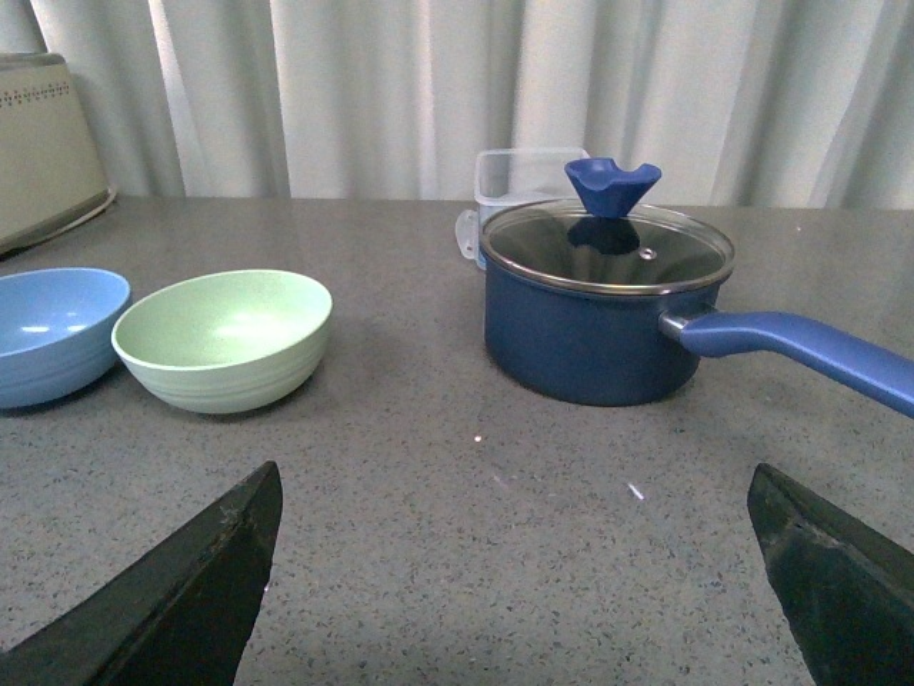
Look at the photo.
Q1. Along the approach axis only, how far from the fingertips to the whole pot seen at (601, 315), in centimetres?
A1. 22.7 centimetres

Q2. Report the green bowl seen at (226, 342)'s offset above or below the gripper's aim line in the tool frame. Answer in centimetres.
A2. down by 13.9 centimetres

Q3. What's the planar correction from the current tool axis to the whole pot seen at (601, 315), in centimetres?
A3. right by 7.7 centimetres, down by 8.1 centimetres

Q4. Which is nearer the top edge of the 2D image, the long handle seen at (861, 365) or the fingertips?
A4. the long handle seen at (861, 365)

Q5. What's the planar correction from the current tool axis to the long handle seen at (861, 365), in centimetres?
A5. right by 16.8 centimetres, down by 5.9 centimetres

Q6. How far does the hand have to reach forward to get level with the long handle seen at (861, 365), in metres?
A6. 0.135 metres

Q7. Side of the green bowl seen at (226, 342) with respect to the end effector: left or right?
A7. left

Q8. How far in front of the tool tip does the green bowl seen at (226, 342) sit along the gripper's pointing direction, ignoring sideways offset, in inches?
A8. 11.7 inches

